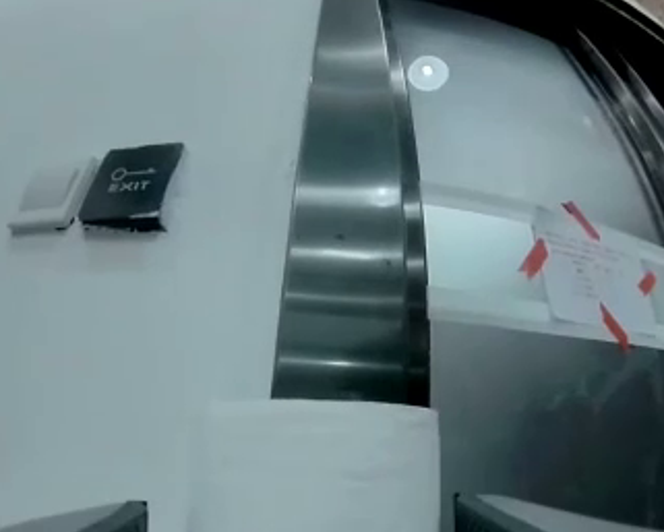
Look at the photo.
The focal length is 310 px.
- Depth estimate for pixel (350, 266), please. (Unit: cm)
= 19.3
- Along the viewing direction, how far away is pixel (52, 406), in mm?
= 171
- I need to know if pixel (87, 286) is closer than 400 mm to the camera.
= yes
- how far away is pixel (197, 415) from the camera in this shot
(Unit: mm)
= 181
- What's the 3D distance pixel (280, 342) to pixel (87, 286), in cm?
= 18.5
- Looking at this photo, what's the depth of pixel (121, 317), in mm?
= 209
